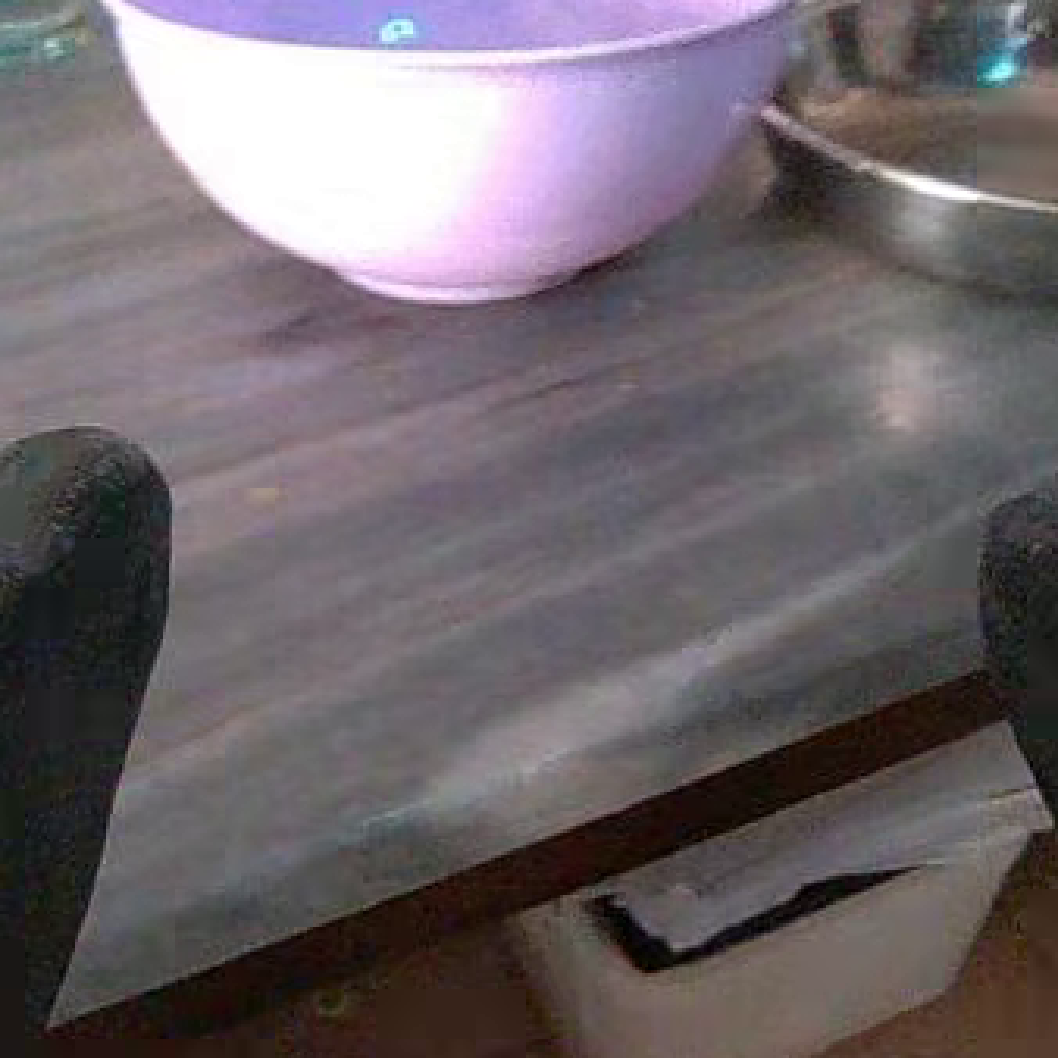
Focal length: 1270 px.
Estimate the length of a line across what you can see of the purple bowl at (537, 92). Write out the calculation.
True size ≈ 11.8 cm
Opposite edges: (136, 92), (768, 92)
Size in pixels = 768 − 136 = 632 px
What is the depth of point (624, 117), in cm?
21.0
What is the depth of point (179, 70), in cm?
22.1
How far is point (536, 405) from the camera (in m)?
0.229
